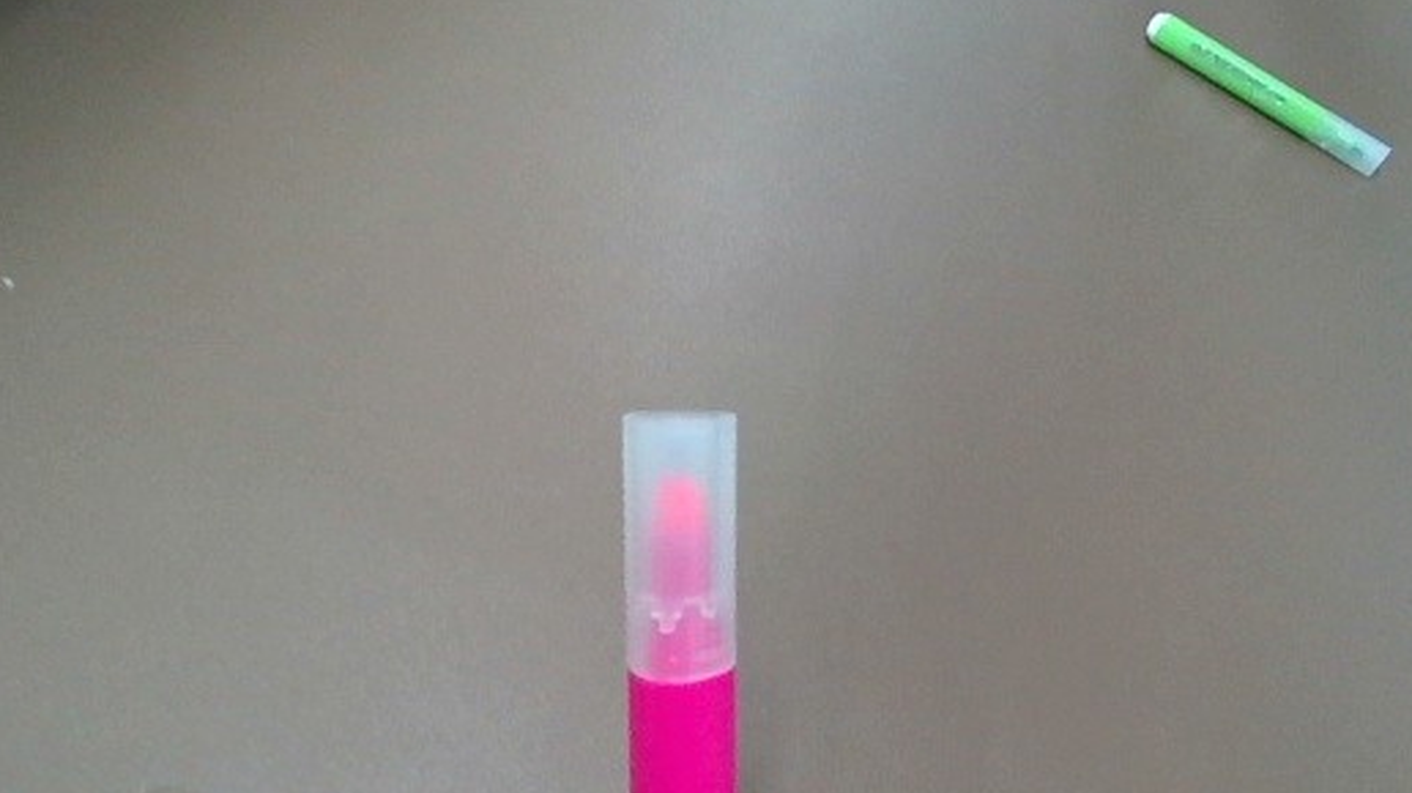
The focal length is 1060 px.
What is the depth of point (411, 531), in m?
0.31
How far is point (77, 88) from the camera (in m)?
0.39
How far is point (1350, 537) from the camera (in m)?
0.37
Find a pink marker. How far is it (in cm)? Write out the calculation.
Position in the image: (674, 452)
Endpoints: (630, 767), (734, 767)
Size in pixels = 734 - 630 = 104 px
Physical size ~ 1.4 cm
Distance from the camera = focal length * physical size / size in pixels = 1060 * 1.4 / 104 = 14.3 cm
